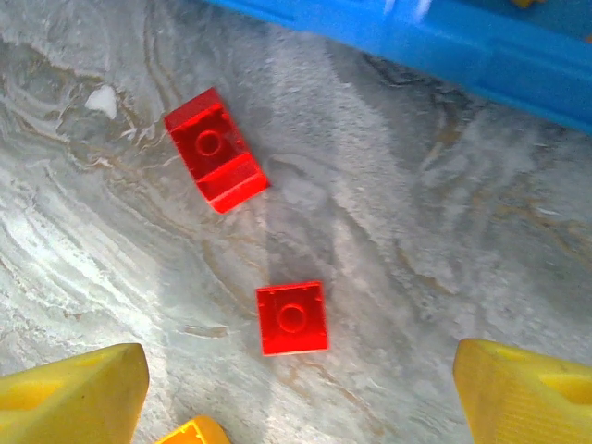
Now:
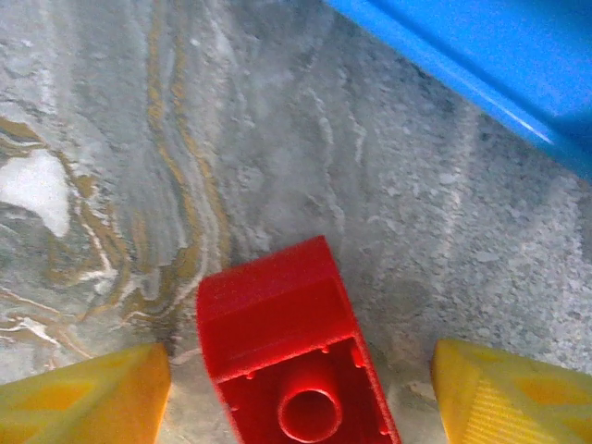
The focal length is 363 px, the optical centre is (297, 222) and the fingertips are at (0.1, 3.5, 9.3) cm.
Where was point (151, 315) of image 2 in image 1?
[151, 145]
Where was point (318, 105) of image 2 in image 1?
[211, 44]
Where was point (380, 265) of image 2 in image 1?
[247, 102]
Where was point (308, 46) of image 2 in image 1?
[204, 23]
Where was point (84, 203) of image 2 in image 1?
[122, 103]
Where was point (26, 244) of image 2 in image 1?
[99, 125]
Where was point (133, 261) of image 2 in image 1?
[143, 123]
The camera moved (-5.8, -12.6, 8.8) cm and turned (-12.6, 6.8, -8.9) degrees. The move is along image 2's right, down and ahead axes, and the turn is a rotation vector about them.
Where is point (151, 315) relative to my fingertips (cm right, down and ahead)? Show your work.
Same point in image 1: (151, 145)
Lens distortion: small
With the camera's turn undone = (151, 145) rotated by (12.6, -6.8, 8.9) degrees = (106, 19)
Shift in y = 19 - 315 = -296 px
Pixels from centre = 19 - 222 = -203 px
Depth = (focal length * move down - pixels from centre * move ahead) / shift = (363 * (-12.6) - (-203) * 8.8) / (-296) = (-4573.8 - (-1786.4)) / (-296) = -2787.4 / (-296) = 9.4 cm
Right of the camera = (x - centre x) * depth / focal length = (151 - 297) * 9.4 / 363 = -3.8 cm
Down from the camera = (y - centre y) * depth / focal length = (315 - 222) * 9.4 / 363 = 2.4 cm
Offset = (right, down, depth) - fingertips = (-3.8, 2.4, 9.4) - (0.1, 3.5, 9.3) = (-3.9, -1.1, 0.1) cm
Between the fingers? maybe
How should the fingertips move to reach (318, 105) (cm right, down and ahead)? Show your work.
Same point in image 1: (211, 44)
Lens distortion: small
With the camera's turn undone = (211, 44) rotated by (12.6, -6.8, 8.9) degrees = (188, -96)
Shift in y = -96 - 105 = -201 px
Pixels from centre = -96 - 222 = -318 px
Depth = (focal length * move down - pixels from centre * move ahead) / shift = (363 * (-12.6) - (-318) * 8.8) / (-201) = (-4573.8 - (-2798.4)) / (-201) = -1775.4 / (-201) = 8.8 cm
Right of the camera = (x - centre x) * depth / focal length = (318 - 297) * 8.8 / 363 = 0.5 cm
Down from the camera = (y - centre y) * depth / focal length = (105 - 222) * 8.8 / 363 = -2.8 cm
Offset = (right, down, depth) - fingertips = (0.5, -2.8, 8.8) - (0.1, 3.5, 9.3) = (0.4, -6.3, -0.5) cm
Between the fingers? no
